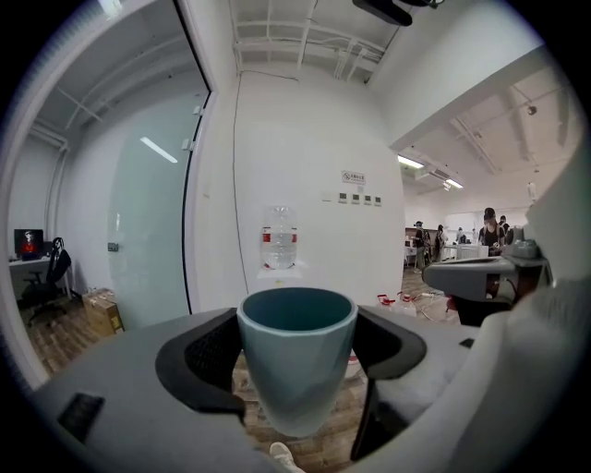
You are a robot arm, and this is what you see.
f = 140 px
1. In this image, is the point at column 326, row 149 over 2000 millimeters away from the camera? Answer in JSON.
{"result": false}
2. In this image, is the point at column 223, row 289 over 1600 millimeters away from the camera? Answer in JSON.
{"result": false}
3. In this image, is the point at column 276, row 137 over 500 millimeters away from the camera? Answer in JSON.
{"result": true}
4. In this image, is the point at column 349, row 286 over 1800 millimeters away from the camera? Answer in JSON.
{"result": false}
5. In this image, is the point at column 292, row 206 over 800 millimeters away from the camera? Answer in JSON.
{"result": true}
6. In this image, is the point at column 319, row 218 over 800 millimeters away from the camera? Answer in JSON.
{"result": true}
